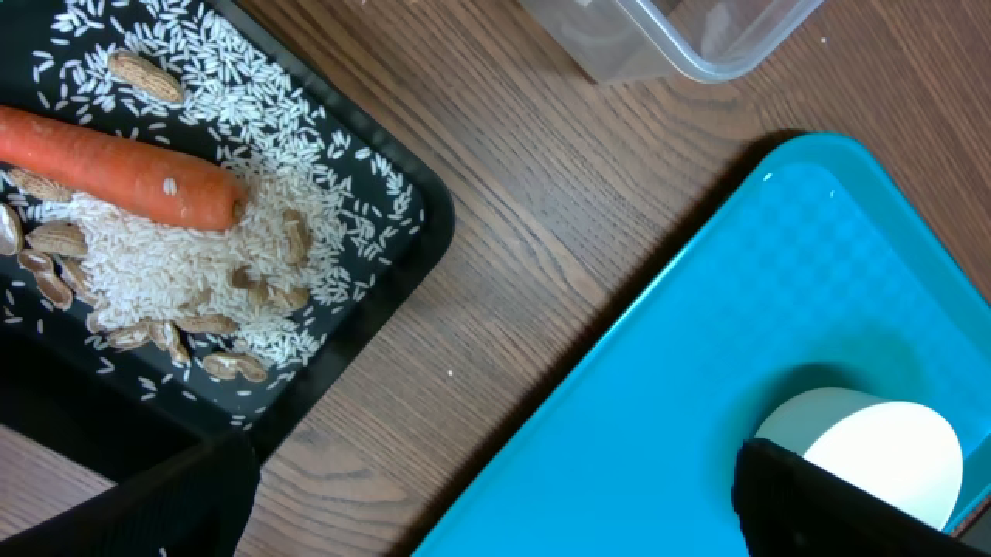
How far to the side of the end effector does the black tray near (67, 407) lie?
It comes to 7.5in left.
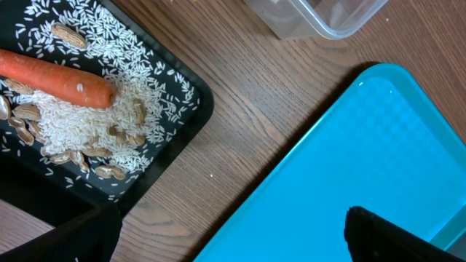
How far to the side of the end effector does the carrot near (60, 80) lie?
It comes to 5.7in left.
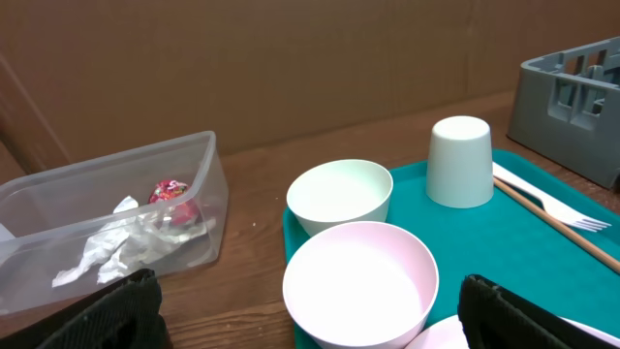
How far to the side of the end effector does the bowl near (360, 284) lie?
It comes to 1.8in right.
